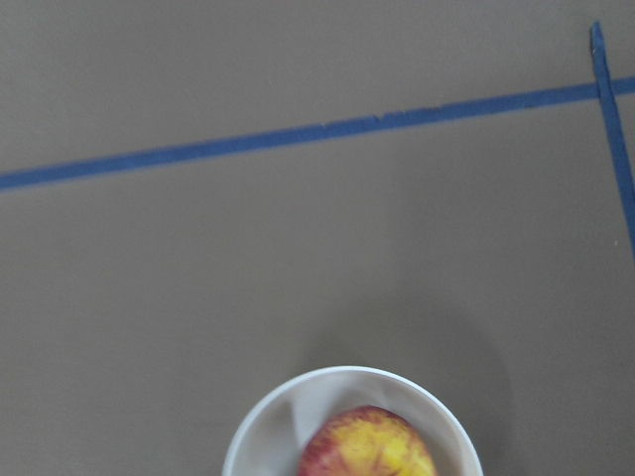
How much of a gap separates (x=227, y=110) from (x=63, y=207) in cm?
10.5

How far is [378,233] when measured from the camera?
24.8cm

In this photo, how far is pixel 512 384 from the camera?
9.47 inches

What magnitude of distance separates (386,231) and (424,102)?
75mm

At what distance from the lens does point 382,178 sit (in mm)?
250

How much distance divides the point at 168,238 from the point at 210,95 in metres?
0.084

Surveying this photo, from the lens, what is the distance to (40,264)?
0.253 metres

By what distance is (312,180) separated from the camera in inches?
9.88

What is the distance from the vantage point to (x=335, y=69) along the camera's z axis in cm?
25.8

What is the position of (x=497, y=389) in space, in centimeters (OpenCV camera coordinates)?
(9.4, 7.7, 24.0)

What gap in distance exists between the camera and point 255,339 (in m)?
0.246

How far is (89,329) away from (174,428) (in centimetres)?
7.0

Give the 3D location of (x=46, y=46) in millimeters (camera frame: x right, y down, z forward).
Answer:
(-158, -113, 266)

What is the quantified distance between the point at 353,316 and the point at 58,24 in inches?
9.44

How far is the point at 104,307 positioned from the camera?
0.823 feet

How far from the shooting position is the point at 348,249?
24.7cm

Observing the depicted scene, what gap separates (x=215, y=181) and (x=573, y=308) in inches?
7.98

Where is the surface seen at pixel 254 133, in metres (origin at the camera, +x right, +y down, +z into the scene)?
(-0.035, -0.060, 0.256)
